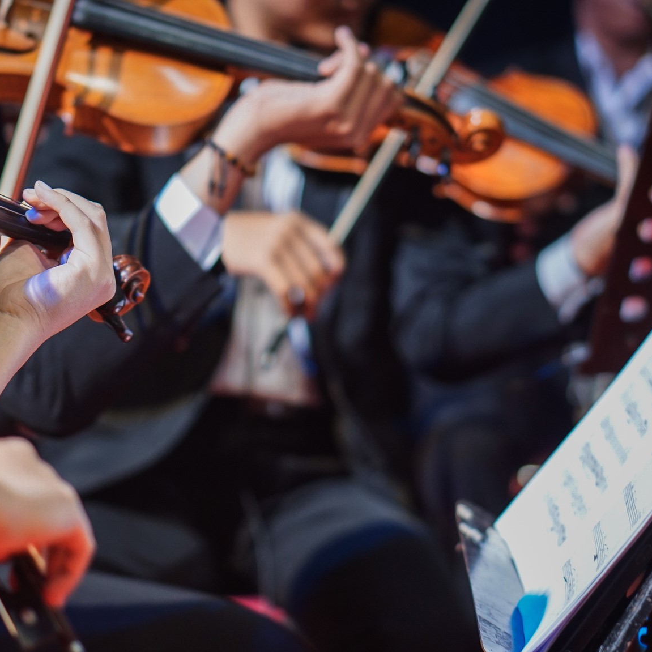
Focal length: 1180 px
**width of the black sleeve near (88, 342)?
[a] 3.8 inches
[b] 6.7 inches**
[b]

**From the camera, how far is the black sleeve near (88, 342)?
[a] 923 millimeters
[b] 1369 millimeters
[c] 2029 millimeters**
[a]

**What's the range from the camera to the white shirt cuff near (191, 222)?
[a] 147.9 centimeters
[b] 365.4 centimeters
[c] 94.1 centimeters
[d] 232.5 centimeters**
[c]

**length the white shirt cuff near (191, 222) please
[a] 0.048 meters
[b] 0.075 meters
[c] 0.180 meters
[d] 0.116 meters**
[b]

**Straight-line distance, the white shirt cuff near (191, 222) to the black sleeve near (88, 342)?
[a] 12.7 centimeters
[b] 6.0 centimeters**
[a]

